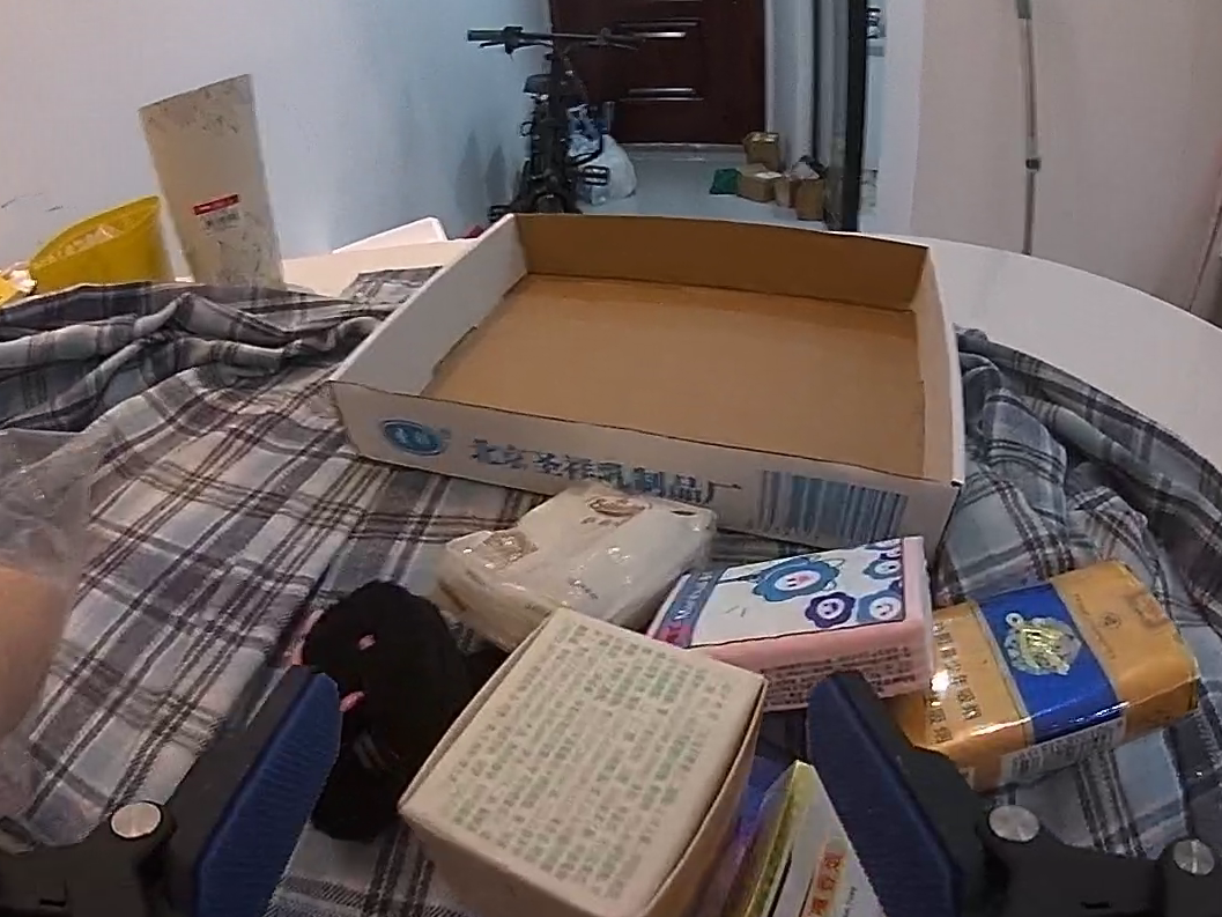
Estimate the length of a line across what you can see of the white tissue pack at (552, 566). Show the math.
Real span: about 8.6 cm
Opposite edges: (437, 588), (714, 536)
Span in the image = sqrt((714 - 437)^2 + (588 - 536)^2) = 282 px
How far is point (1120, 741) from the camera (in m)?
0.13
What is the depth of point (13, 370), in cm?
30.4
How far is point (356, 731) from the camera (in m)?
0.15
